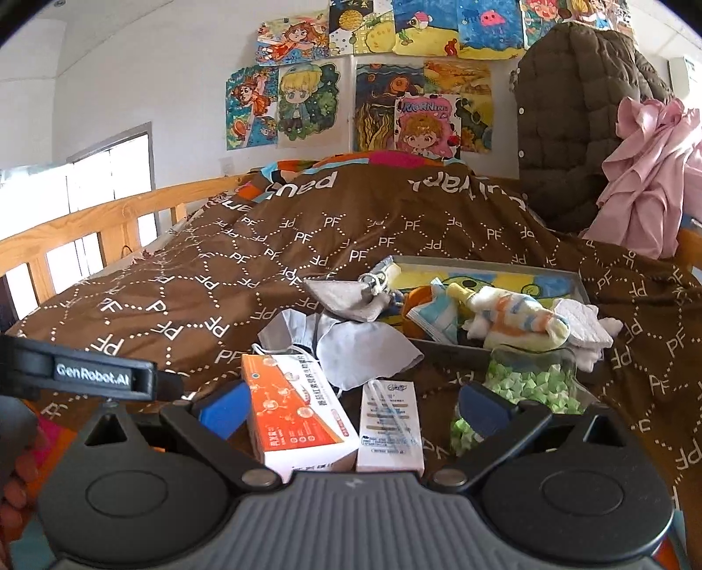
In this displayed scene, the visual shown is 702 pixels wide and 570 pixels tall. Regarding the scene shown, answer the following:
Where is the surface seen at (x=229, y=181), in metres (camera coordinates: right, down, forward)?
(-0.432, -0.422, 0.998)

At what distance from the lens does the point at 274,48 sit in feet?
3.30

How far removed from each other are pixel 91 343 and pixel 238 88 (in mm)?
1300

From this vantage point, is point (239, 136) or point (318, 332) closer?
point (318, 332)

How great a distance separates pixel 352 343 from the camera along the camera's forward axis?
0.36 metres

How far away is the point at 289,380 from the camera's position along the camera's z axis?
28.9cm

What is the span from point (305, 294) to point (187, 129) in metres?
1.28

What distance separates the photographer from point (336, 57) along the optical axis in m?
1.00

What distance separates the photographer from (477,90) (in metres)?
0.97

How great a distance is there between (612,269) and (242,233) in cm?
69.5

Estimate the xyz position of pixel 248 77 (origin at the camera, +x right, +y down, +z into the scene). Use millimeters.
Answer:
(-459, -968, 1085)

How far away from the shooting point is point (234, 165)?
125.9 centimetres

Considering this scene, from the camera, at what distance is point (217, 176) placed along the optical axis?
1.29 metres

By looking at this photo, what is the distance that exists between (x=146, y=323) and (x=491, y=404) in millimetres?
380

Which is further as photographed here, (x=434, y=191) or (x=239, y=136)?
(x=239, y=136)

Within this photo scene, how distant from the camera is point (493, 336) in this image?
33.2 centimetres

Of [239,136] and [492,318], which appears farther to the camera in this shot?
[239,136]
